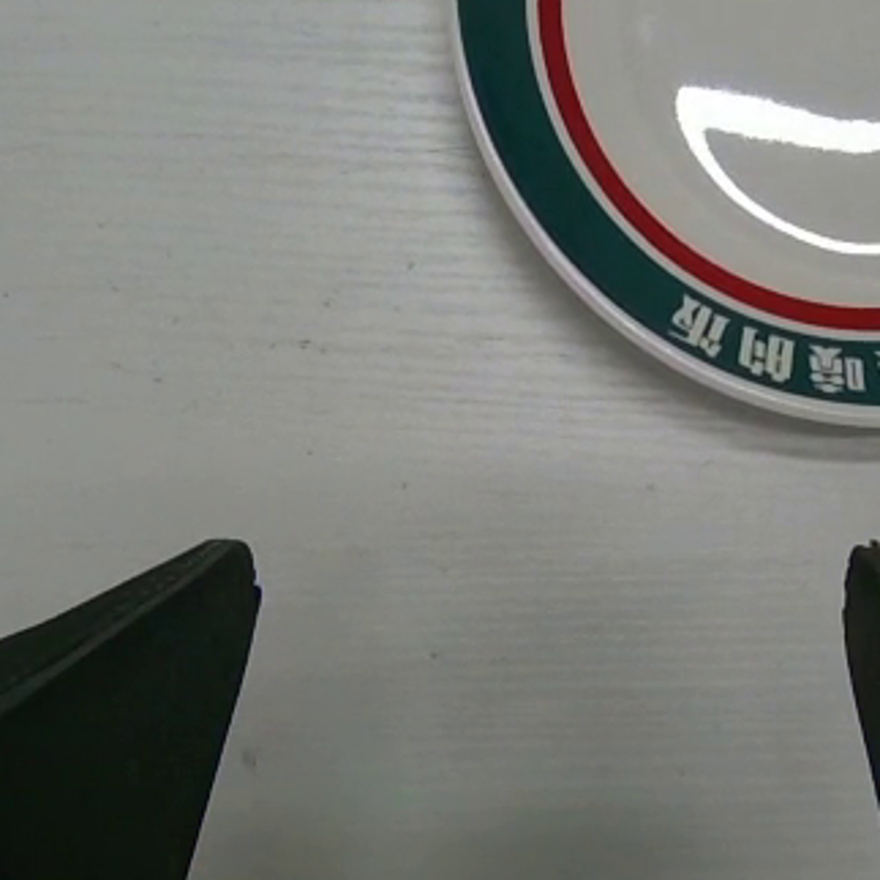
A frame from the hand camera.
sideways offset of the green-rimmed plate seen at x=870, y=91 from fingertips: right: 7 cm
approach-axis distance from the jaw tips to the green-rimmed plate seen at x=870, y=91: 13 cm
